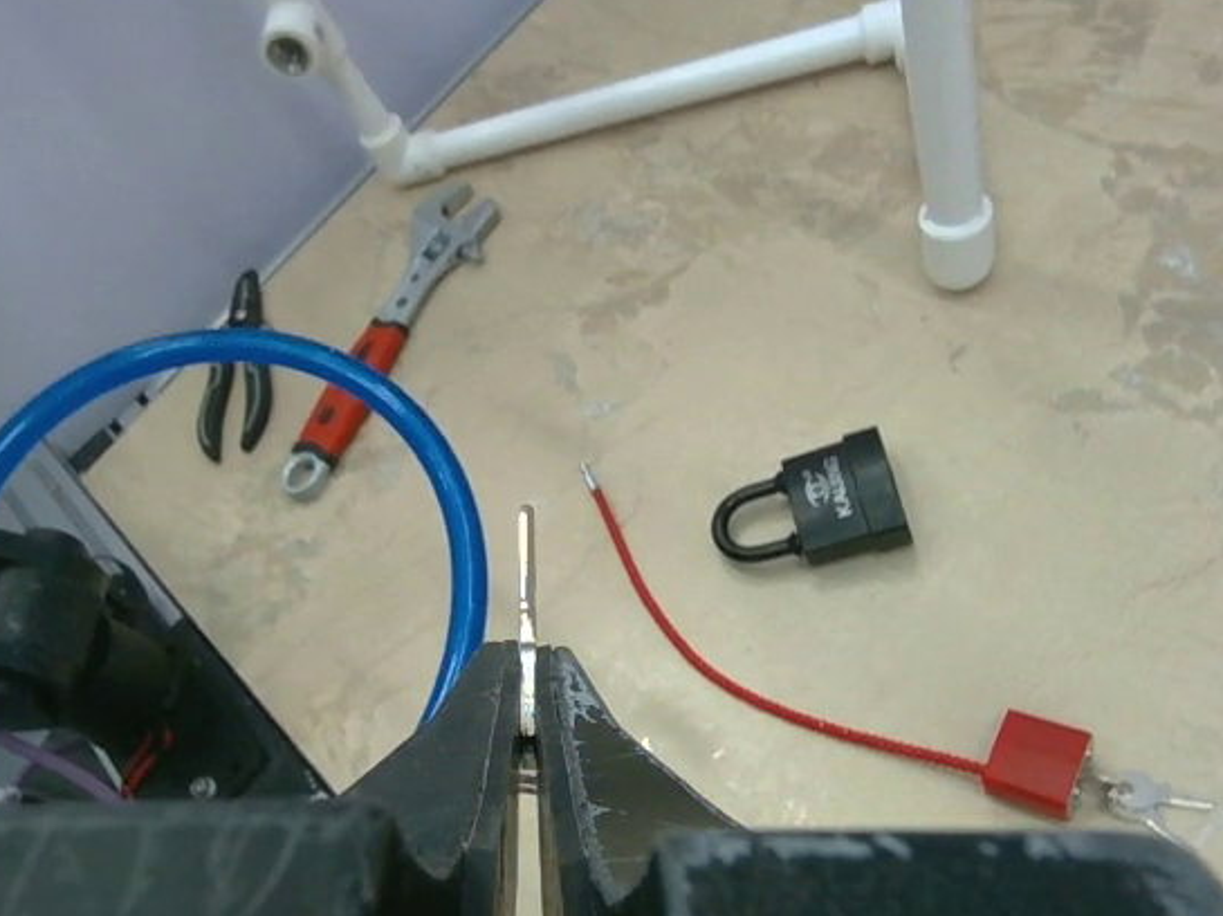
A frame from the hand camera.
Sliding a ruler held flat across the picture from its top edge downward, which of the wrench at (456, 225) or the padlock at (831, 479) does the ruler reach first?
the wrench
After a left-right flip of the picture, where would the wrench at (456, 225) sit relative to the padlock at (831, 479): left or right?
right
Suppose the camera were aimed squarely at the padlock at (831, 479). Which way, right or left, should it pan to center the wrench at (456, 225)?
left
